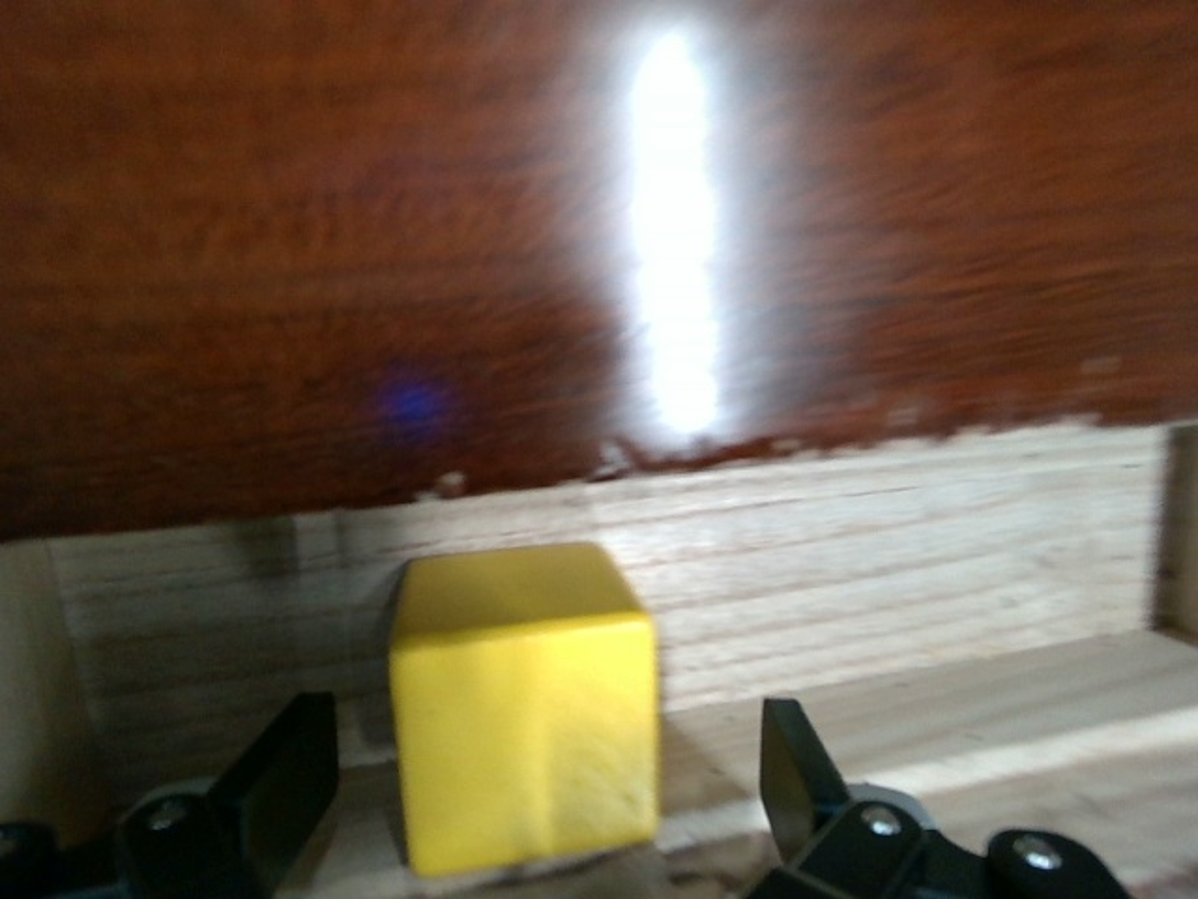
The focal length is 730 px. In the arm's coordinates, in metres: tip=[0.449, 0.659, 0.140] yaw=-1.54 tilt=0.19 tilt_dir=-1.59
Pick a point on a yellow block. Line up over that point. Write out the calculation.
Yellow block: pixel (525, 705)
Spot straight below the gripper: (555, 716)
Gap right in the picture ~ -0.010 m
Gap up in the picture ~ 0.016 m
Picture right, in the arm's axes = (cos(yaw), sin(yaw)) = (cos(-1.54), sin(-1.54)) = (0.031, -1.000)
Picture up, in the arm's axes = (-sin(yaw), cos(yaw)) = (1.000, 0.031)
Move = gap right * picture right + gap up * picture up = -0.010 * (0.031, -1.000) + 0.016 * (1.000, 0.031) = (0.016, 0.010) m
New position = tip + move = (0.449, 0.659) + (0.016, 0.010) = (0.465, 0.669) m
Distance to move = sqrt(0.016**2 + 0.010**2) = 0.019 m
Lined up before moving (within 0.02 m)? 0.019 < 0.02, so yes
